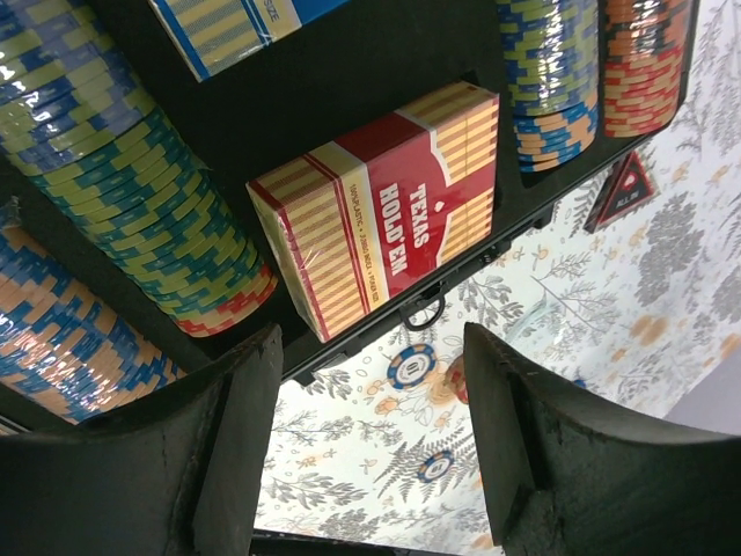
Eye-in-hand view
Fingertips to the red-marked black triangle: how far (cm)? Answer in JSON.
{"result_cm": 26.9}
